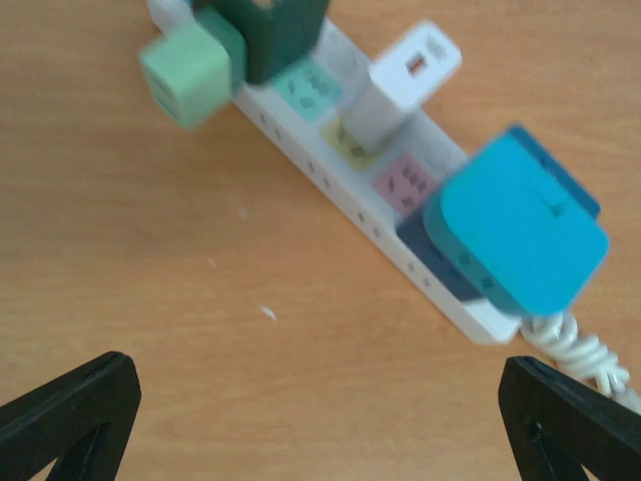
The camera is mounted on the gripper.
Question: To be centred horizontally in the shot, must the lighter green plug move to the right or to the left?
Answer: right

Question: Is the white charger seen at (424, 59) too far for the gripper's fingertips, given they can travel 40 centimeters at most? Return a boolean.
Answer: false

Question: gripper needs to close in on the lighter green plug — up or down in the frame?
Answer: up

